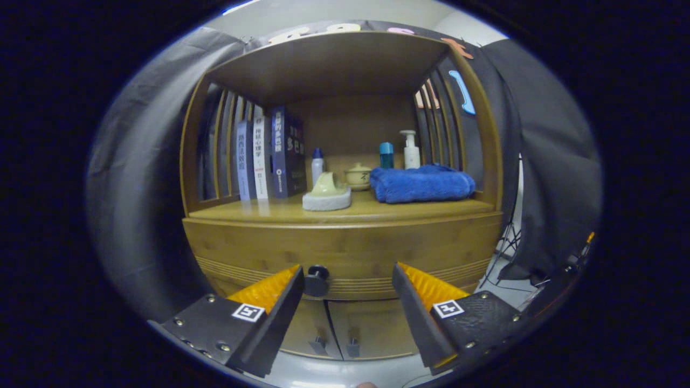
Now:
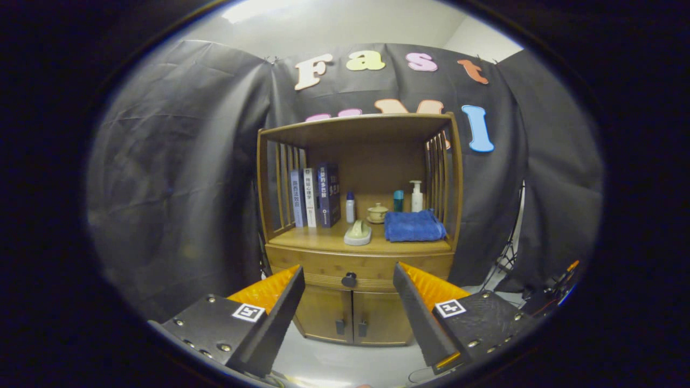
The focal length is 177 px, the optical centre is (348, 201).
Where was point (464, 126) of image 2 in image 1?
[454, 89]
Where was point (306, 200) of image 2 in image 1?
[255, 158]
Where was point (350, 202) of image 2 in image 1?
[318, 162]
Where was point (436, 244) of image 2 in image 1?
[466, 202]
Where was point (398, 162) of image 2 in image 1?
[381, 115]
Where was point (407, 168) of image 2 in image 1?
[394, 124]
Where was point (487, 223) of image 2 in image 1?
hidden
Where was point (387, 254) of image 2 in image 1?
[384, 221]
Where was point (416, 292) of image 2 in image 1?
on the gripper
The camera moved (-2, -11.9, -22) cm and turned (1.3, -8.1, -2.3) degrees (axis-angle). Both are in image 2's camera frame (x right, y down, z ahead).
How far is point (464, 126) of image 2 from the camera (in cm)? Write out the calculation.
Same point in image 1: (454, 89)
Lens distortion: too large to triangulate
Depth by eye ~ 69.4 cm
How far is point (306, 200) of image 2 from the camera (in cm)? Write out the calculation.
Same point in image 1: (255, 158)
Lens distortion: too large to triangulate
Depth by eye ~ 64.8 cm
